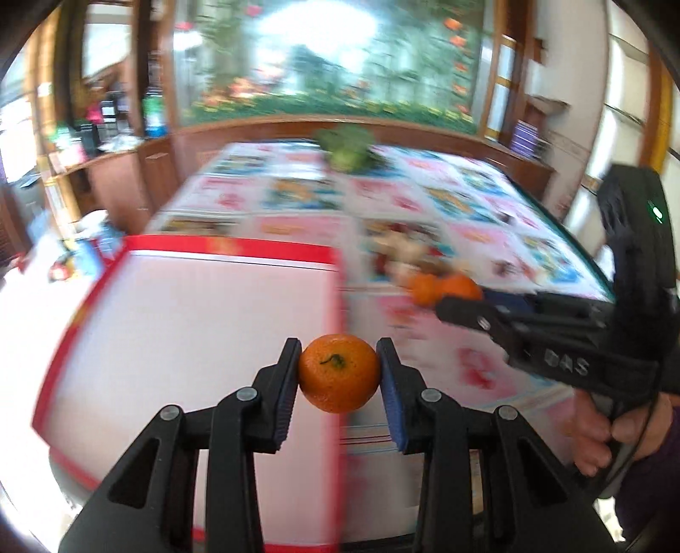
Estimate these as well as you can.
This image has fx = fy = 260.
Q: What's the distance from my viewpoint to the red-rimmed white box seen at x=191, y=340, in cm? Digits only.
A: 18.8
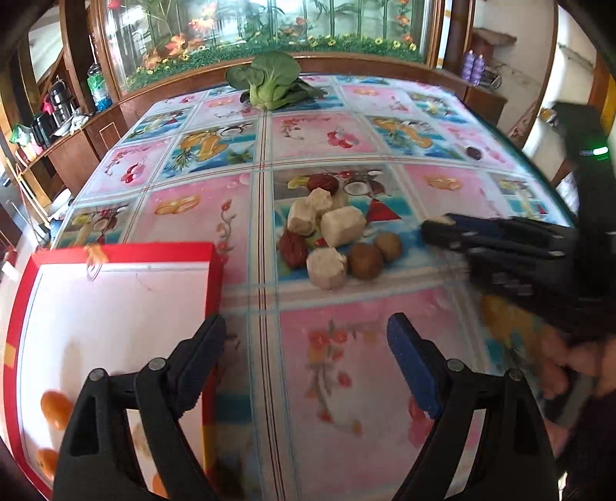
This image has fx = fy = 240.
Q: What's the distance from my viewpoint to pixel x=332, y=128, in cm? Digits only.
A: 28.0
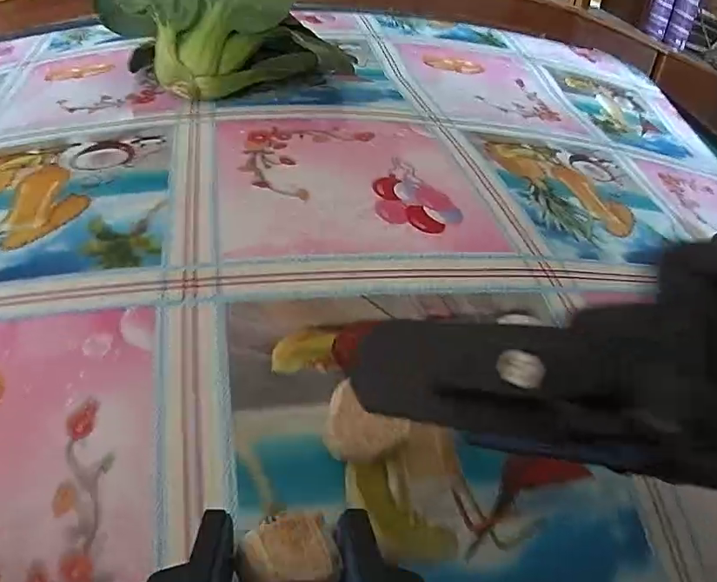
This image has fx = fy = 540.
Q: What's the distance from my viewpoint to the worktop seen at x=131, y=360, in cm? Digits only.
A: 14.9
